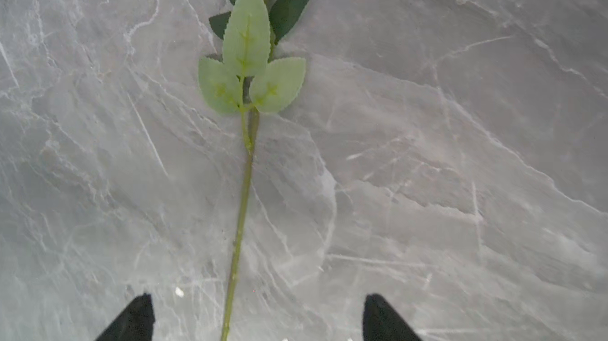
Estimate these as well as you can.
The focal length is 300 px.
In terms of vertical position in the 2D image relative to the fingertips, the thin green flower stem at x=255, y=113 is further up.
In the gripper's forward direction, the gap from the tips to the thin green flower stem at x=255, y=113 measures 0.14 meters.
